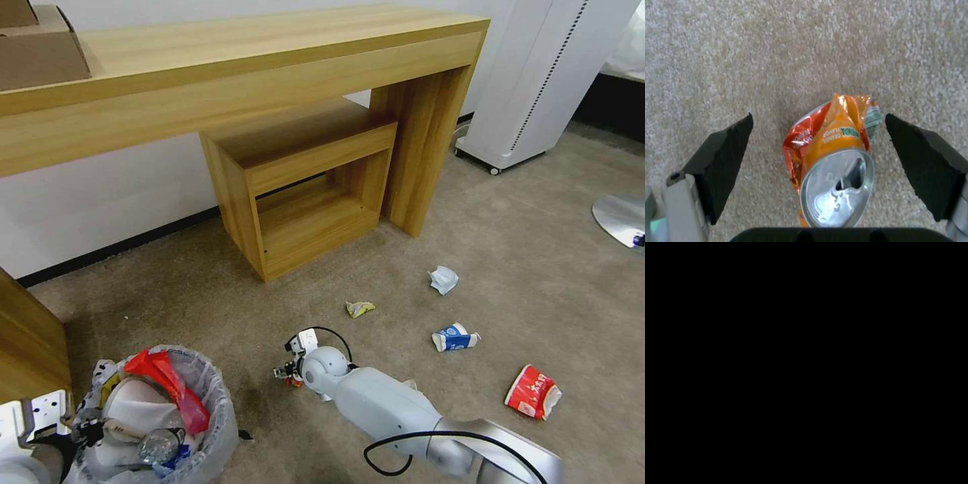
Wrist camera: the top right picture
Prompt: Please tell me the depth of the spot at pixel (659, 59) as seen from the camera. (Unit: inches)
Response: 7.6 in or so.

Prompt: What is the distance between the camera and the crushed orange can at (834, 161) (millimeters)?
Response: Estimated at 104 mm.

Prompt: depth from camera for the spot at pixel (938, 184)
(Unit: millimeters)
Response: 78 mm.

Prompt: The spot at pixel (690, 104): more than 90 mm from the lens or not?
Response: Yes.

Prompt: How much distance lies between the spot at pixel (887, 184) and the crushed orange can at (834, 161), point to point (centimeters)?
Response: Just about 6.9 cm.

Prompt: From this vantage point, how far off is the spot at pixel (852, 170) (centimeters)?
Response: Roughly 11.0 cm.

